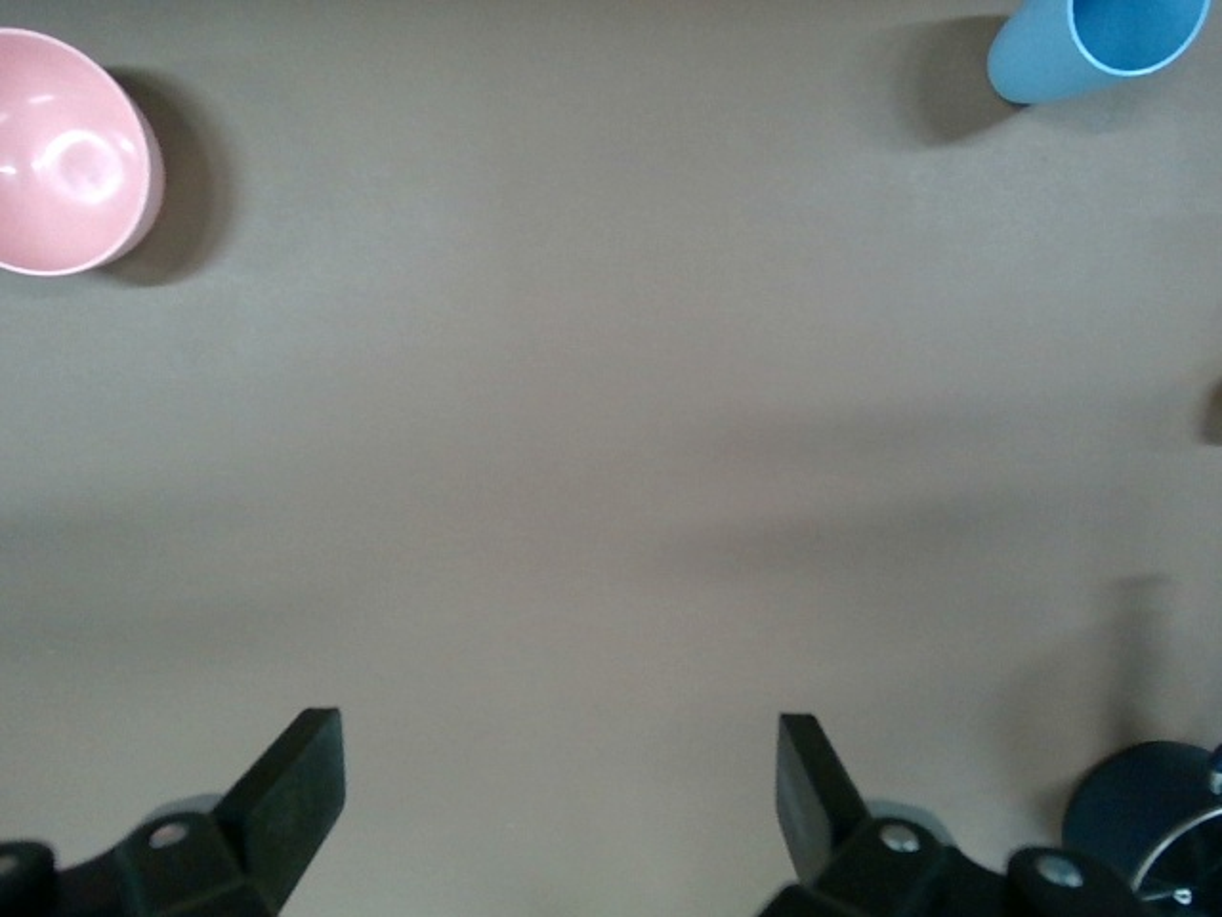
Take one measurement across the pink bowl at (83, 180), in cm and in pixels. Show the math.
Real size: about 12.4 cm
Edges: (82, 52), (82, 270)
Apparent size = 270 - 52 = 218 px
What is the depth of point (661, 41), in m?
0.482
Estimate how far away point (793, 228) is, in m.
0.511
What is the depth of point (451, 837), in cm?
59.8
